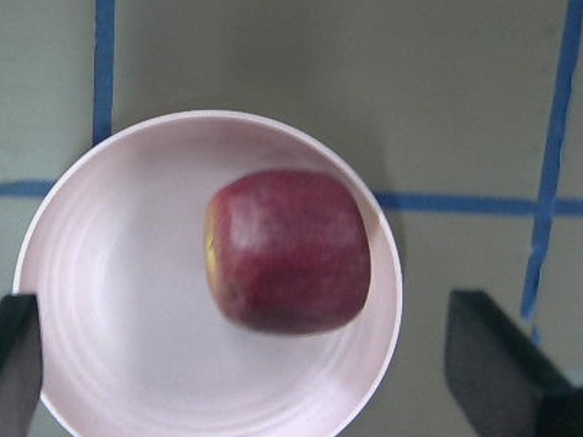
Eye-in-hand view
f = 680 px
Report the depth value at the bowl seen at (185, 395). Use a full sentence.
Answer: In camera coordinates, the bowl seen at (185, 395) has a depth of 377 mm.
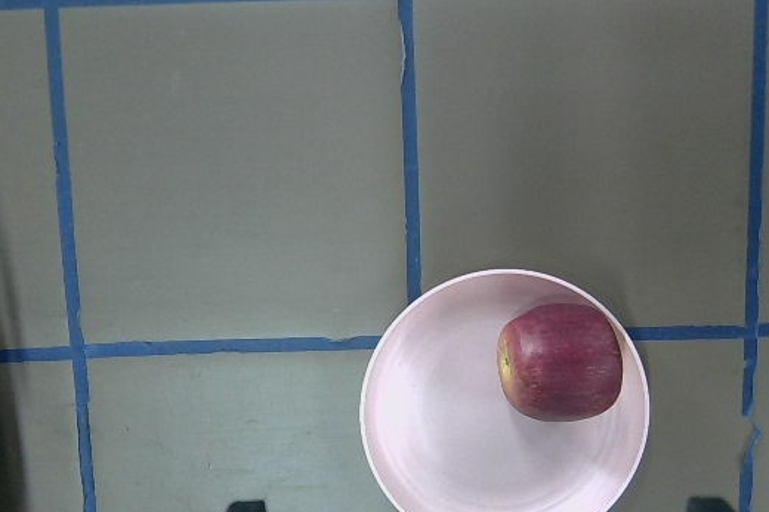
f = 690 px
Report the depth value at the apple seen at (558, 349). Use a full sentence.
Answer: In camera coordinates, the apple seen at (558, 349) has a depth of 415 mm.
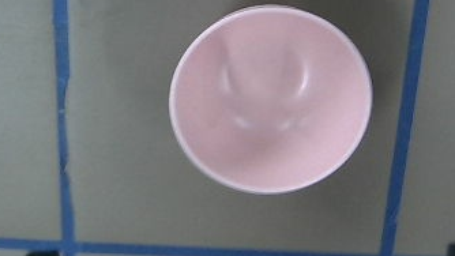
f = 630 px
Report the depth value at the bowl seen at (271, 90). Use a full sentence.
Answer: In camera coordinates, the bowl seen at (271, 90) has a depth of 427 mm.
